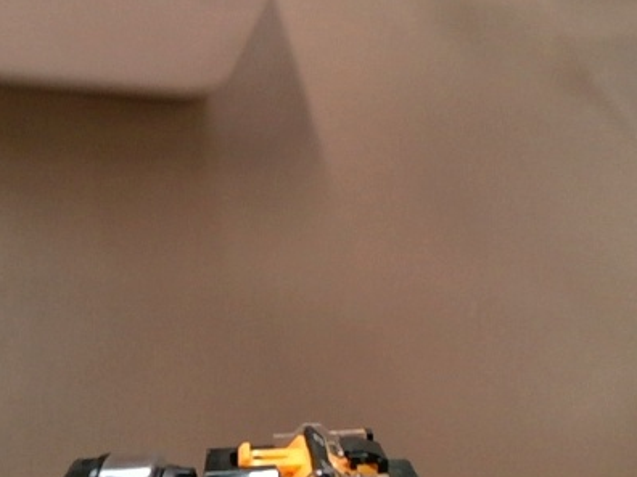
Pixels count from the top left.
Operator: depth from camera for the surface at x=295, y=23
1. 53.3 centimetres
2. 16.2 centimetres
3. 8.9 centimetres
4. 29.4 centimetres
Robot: 1. 53.3 centimetres
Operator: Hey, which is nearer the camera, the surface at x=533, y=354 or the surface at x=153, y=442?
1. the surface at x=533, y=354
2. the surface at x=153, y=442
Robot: 2. the surface at x=153, y=442
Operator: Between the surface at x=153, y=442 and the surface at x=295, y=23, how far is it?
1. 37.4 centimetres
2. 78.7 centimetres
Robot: 1. 37.4 centimetres
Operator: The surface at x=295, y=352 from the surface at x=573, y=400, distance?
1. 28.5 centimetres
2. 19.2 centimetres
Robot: 2. 19.2 centimetres
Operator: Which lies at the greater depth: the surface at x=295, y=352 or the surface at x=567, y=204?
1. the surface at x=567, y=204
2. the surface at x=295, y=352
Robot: 1. the surface at x=567, y=204
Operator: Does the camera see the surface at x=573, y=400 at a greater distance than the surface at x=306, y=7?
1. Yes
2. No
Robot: 2. No
